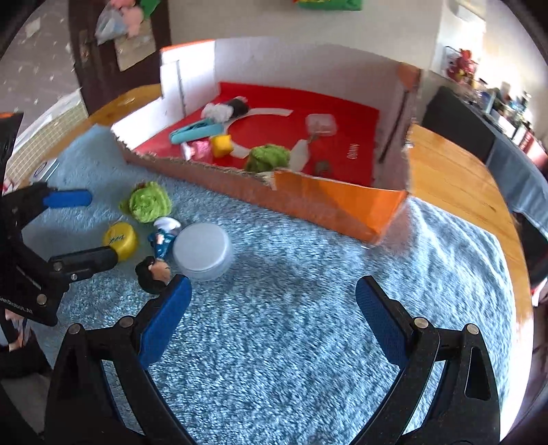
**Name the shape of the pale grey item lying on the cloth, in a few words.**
Round, like a disc

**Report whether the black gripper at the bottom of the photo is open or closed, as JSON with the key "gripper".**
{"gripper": "open"}

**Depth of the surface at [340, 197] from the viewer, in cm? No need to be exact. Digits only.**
11

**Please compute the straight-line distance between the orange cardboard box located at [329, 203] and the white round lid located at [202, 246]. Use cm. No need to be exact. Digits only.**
8

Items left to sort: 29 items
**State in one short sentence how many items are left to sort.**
There are 29 items left to sort.

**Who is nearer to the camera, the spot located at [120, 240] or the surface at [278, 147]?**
spot located at [120, 240]

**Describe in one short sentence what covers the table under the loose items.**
The table is covered with a fuzzy blue and white cloth.

